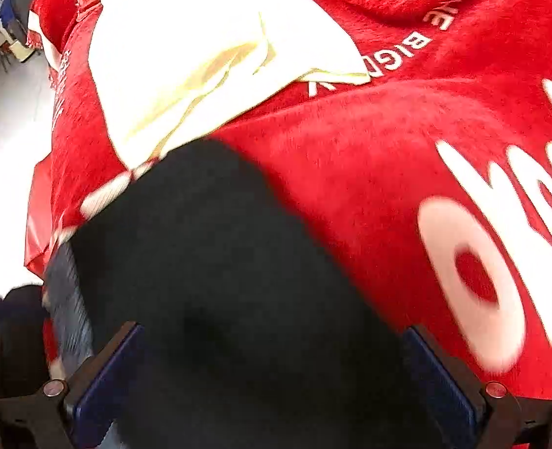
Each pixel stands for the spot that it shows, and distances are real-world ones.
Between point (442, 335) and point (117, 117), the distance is 33.4 centimeters.
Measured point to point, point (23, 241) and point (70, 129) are 58.7 centimeters apart.
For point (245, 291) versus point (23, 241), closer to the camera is point (245, 291).
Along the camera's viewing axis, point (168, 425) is 12.3 centimeters out.
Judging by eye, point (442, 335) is 14.6 centimeters from the camera.
